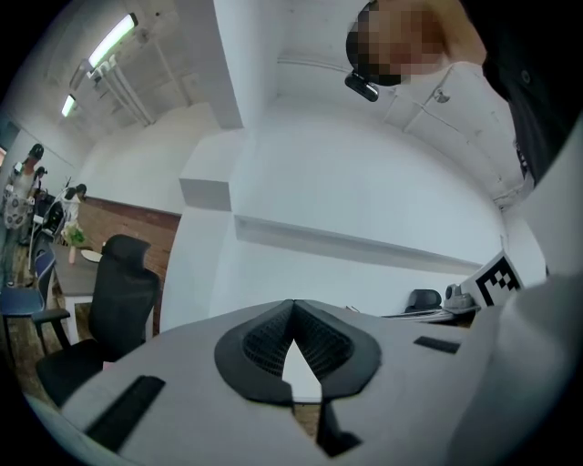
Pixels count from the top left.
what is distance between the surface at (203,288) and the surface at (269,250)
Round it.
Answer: about 51 cm
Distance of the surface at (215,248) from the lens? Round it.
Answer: about 80 cm
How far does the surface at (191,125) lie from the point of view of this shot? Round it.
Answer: about 120 cm
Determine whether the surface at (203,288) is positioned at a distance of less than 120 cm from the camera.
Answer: yes
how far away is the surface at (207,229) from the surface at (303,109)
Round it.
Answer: about 157 cm
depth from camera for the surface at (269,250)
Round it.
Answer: about 100 cm
